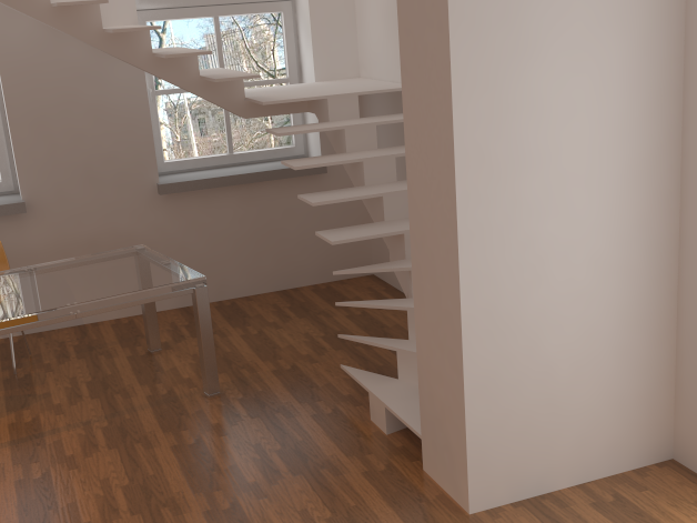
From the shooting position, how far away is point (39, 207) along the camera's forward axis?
728cm

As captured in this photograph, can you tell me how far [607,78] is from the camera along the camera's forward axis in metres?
4.14

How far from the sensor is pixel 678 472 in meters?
4.60

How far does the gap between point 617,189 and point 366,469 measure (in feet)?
6.04

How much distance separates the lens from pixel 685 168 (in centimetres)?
434

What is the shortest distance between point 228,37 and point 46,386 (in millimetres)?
4451

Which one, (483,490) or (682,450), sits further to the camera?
(682,450)

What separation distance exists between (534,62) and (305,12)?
406cm

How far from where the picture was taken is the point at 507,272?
417 centimetres

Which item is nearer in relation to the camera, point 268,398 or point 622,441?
point 622,441

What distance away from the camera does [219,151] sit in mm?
9797

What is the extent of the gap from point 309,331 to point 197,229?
4.47ft

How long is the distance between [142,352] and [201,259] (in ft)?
3.85

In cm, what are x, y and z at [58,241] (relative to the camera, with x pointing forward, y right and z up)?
(738, -215, 14)

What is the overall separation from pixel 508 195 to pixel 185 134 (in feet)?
19.9

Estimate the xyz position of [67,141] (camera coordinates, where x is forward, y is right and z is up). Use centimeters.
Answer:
(725, -203, 86)

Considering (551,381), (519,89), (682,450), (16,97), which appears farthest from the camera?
(16,97)

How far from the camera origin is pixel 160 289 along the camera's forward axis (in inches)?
224

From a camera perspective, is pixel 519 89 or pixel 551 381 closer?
pixel 519 89

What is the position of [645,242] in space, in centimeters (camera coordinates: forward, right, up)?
(439, 134, 8)

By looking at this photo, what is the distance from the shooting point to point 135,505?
15.5 ft

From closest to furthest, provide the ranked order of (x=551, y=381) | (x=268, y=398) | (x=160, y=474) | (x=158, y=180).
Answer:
(x=551, y=381) < (x=160, y=474) < (x=268, y=398) < (x=158, y=180)

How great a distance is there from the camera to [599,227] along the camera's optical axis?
14.1ft
